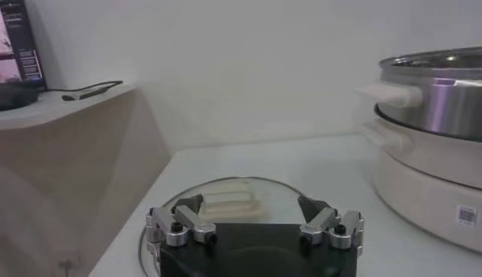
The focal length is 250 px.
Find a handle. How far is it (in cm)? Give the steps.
Location: (399, 95)
Edge pixels: (356, 90), (423, 99)
Span in the image = sqrt((423 - 356)^2 + (99 - 90)^2) = 68 px
Actual span: about 8.1 cm
Distance = focal length * actual span / span in the image = 250 * 8.1 / 68 = 29.8 cm
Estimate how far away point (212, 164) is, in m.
0.607
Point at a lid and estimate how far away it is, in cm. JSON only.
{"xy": [424, 61], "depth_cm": 41.7}
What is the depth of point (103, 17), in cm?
61.4
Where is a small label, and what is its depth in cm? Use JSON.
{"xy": [465, 211], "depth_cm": 27.8}
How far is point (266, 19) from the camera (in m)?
0.602
